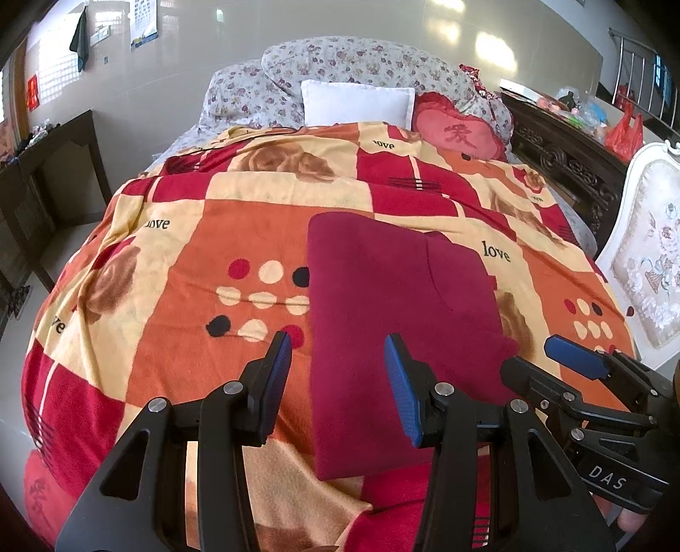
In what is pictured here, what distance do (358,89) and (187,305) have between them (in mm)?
897

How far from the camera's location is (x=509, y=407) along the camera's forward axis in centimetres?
6.4

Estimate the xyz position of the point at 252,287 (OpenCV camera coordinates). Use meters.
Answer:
(-0.100, 0.011, 0.301)

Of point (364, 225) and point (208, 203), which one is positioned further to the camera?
point (208, 203)

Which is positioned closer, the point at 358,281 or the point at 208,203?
the point at 358,281

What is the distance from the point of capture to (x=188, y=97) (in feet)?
3.130

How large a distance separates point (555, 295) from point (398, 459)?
39.2 cm

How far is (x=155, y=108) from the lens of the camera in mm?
947

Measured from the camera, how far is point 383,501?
15.8cm

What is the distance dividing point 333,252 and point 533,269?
0.353 m

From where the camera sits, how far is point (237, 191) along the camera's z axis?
36.9cm

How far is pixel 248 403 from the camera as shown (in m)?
0.075

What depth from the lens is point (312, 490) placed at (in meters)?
0.164

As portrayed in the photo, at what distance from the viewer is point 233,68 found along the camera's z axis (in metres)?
0.737

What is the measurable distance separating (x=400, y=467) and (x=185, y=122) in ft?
5.206

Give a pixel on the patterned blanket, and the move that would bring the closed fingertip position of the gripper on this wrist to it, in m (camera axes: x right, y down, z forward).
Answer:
(179, 322), offset (-0.176, 0.015, 0.124)

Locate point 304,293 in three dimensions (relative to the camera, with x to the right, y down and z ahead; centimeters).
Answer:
(-3.7, 1.7, 30.1)

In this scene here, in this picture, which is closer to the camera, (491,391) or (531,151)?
(491,391)
